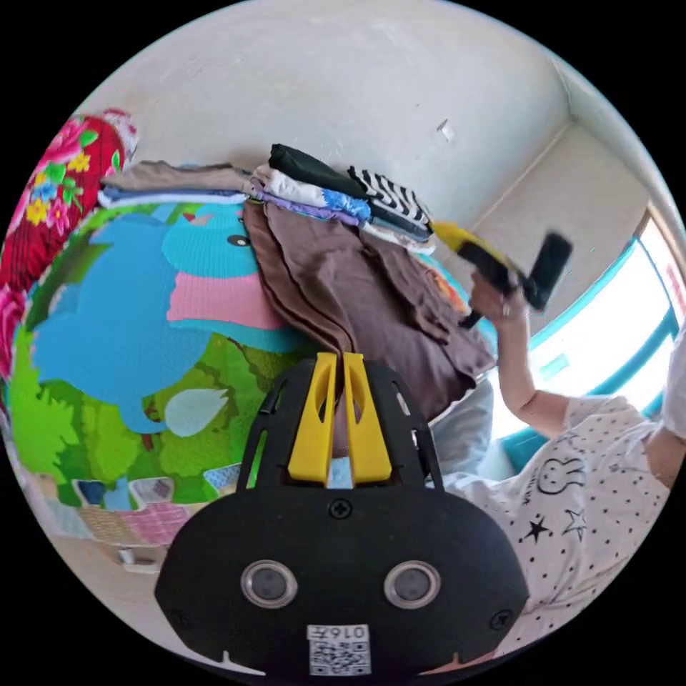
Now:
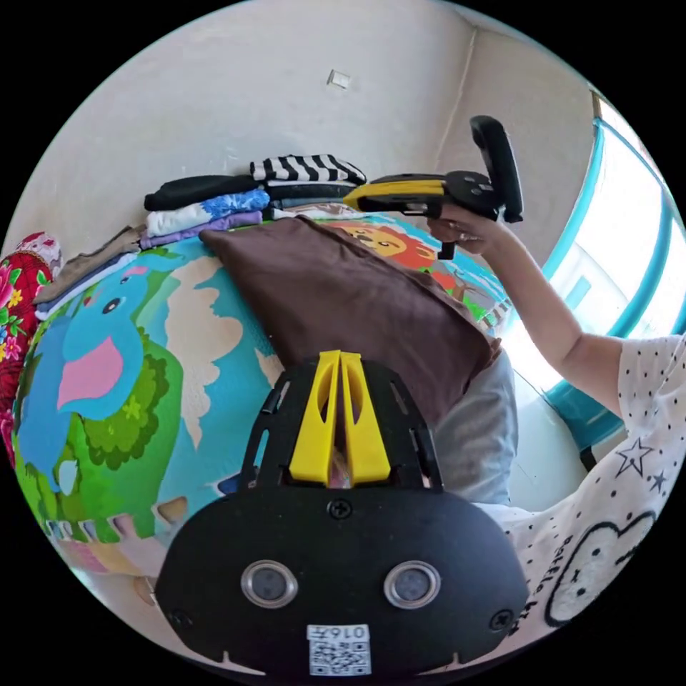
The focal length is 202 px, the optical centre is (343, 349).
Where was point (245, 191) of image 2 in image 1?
[356, 198]
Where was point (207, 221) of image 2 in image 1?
[319, 206]
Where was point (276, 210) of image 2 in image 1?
[367, 223]
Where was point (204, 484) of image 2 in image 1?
hidden
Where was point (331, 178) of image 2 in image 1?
[416, 217]
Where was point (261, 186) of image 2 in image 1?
[367, 200]
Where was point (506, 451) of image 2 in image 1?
[484, 449]
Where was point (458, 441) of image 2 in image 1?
[456, 435]
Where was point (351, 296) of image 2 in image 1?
[436, 326]
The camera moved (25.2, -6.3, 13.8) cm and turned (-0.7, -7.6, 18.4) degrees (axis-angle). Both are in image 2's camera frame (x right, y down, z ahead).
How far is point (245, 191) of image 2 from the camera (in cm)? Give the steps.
Same point in image 1: (356, 198)
Lens distortion: too large to triangulate
Estimated depth ~ 46.6 cm
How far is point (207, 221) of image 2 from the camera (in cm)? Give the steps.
Same point in image 1: (319, 206)
Lens distortion: too large to triangulate
Estimated depth ~ 44.1 cm
